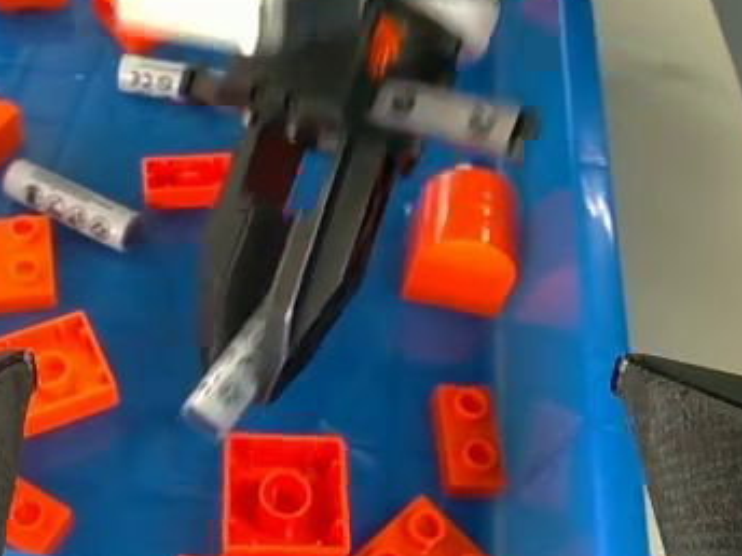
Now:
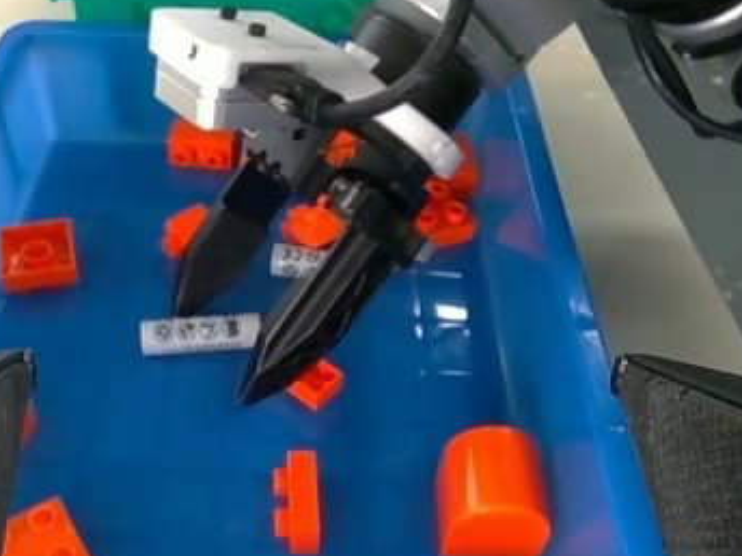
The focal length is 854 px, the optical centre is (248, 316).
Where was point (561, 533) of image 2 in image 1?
[527, 279]
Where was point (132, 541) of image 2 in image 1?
[93, 251]
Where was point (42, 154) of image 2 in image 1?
out of view
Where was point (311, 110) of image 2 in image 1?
moved
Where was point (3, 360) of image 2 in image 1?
on the gripper
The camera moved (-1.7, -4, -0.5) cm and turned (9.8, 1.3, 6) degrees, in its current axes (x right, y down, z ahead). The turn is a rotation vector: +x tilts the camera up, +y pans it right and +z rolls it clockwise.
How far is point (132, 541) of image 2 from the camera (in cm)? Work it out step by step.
In image 1: (93, 251)
Lens distortion: small
With the camera's turn undone = (93, 251) rotated by (-9.8, -1.3, -6) degrees = (74, 415)
Shift in y = 415 - 541 = -126 px
Pixels from centre = 415 - 316 = 99 px
Depth = (focal length · move down - pixels from centre · move ahead) / shift = (854 · (-4) - 99 · (-0.5)) / (-126) = (-3416 - (-49.5)) / (-126) = -3366.5 / (-126) = 26.7 cm
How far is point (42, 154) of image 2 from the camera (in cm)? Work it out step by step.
In image 1: out of view, so can't triangulate
Depth ≈ 39.3 cm
